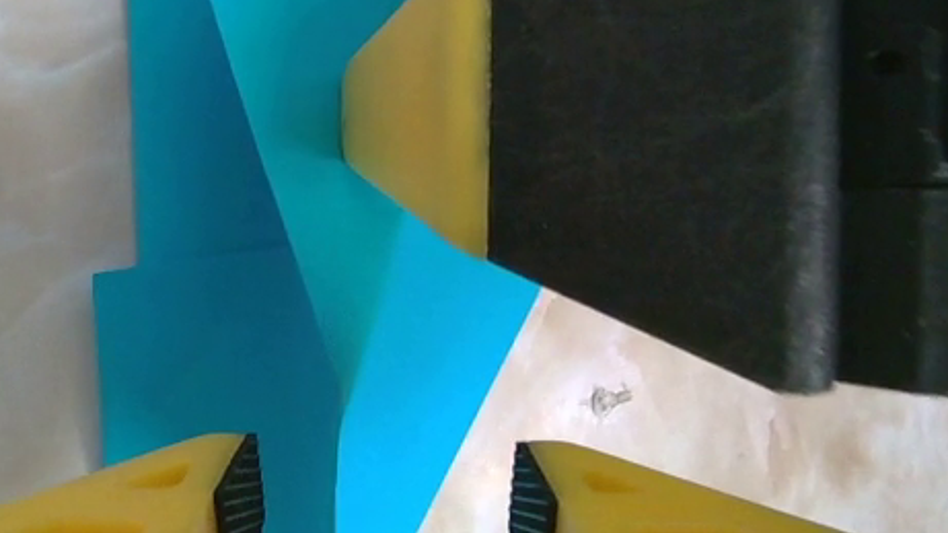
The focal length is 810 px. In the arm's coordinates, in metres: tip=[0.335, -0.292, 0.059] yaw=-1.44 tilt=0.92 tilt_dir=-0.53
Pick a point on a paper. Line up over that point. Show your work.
Paper: at (200, 93)
Going straight down, the gripper lands at: (217, 448)
Error right in the picture ~ -0.008 m
Error up in the picture ~ 0.056 m
Picture right, in the arm's axes = (cos(yaw), sin(yaw)) = (cos(-1.44), sin(-1.44)) = (0.130, -0.991)
Picture up, in the arm's axes = (-sin(yaw), cos(yaw)) = (0.991, 0.130)
Move = error right * picture right + error up * picture up = -0.008 * (0.130, -0.991) + 0.056 * (0.991, 0.130) = (0.054, 0.015) m
Target = tip + move = (0.335, -0.292) + (0.054, 0.015) = (0.389, -0.277) m
Distance to move = sqrt(0.054**2 + 0.015**2) = 0.056 m
Lined up before the move (within 0.02 m)? 0.056 >= 0.02, so no
